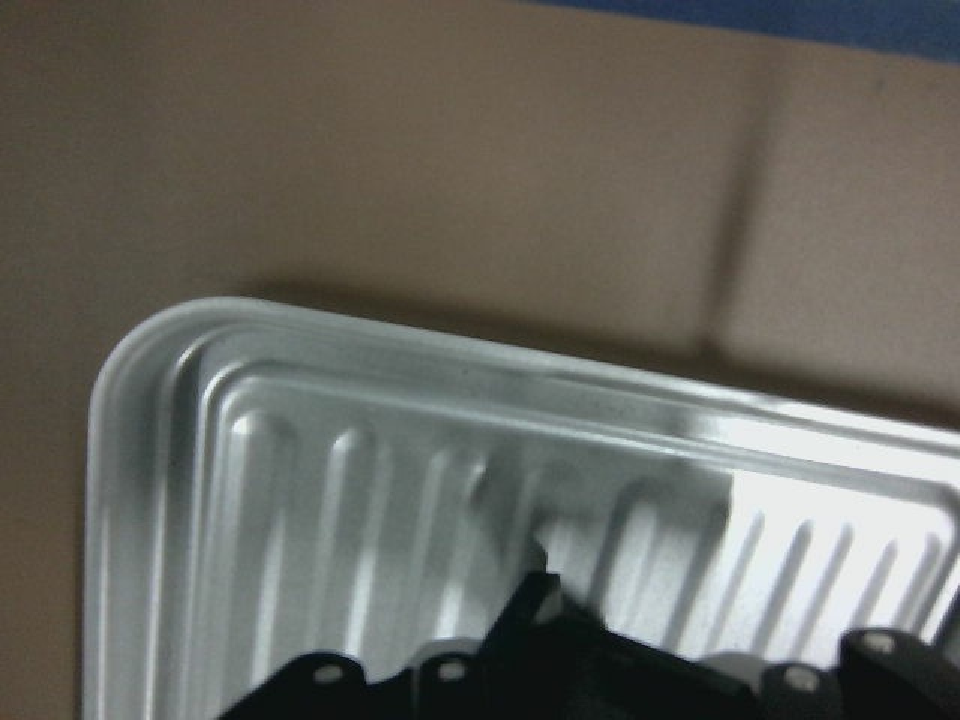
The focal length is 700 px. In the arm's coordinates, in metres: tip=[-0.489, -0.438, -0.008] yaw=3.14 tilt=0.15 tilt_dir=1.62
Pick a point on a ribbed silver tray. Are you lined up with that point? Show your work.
Ribbed silver tray: at (311, 480)
Where the gripper would land: (534, 611)
Gap right in the picture ≈ -0.046 m
Gap up in the picture ≈ 0.037 m
Picture right, in the arm's axes = (cos(yaw), sin(yaw)) = (cos(3.14), sin(3.14)) = (-1.000, 0.002)
Picture up, in the arm's axes = (-sin(yaw), cos(yaw)) = (-0.002, -1.000)
Move = gap right × picture right + gap up × picture up = -0.046 × (-1.000, 0.002) + 0.037 × (-0.002, -1.000) = (0.046, -0.037) m
Goal = tip + move = (-0.489, -0.438) + (0.046, -0.037) = (-0.443, -0.475) m
Distance to move = √(0.046² + (-0.037)²) = 0.059 m
Lined up (within 0.02 m)? 0.059 ≥ 0.02, so no
